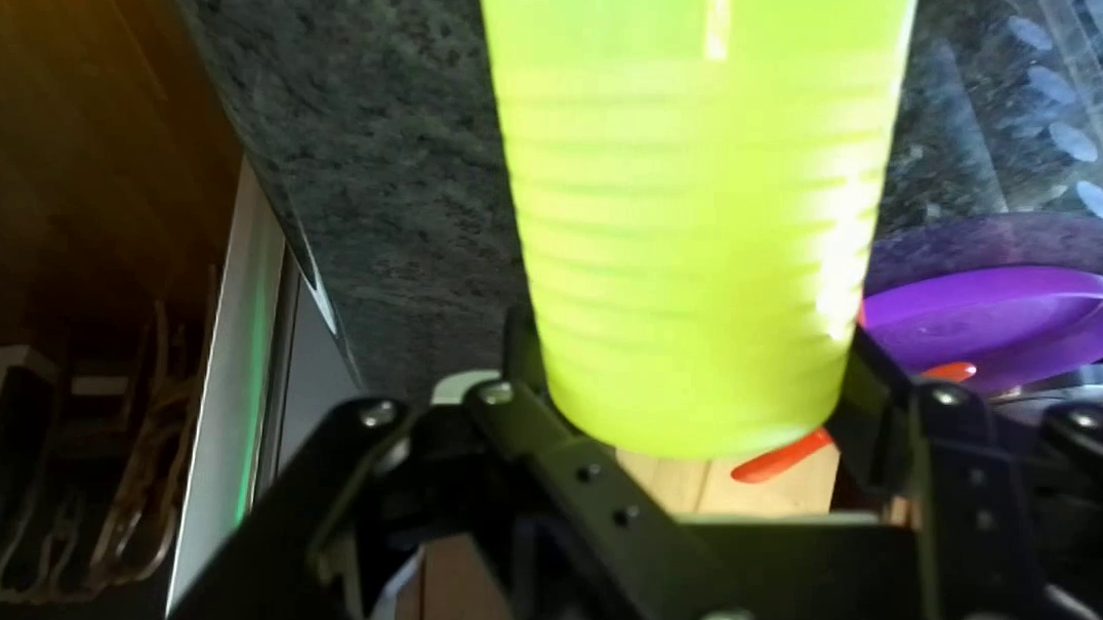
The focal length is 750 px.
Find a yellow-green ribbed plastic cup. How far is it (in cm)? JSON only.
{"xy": [699, 46], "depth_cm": 9.7}
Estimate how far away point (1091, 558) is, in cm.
11.5
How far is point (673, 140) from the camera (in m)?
0.104
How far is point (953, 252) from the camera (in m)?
0.364
